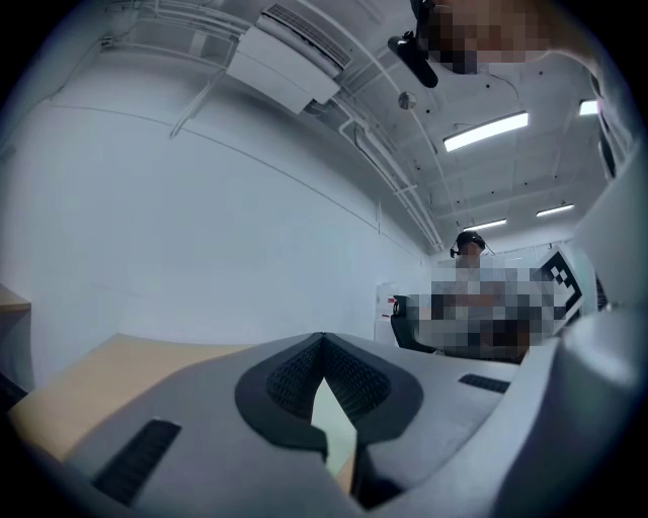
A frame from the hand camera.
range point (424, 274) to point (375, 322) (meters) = 3.182
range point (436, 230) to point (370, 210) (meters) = 2.565
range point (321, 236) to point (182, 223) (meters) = 1.126
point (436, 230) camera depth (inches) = 136.5
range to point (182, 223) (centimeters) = 71.4
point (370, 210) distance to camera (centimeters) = 225.9
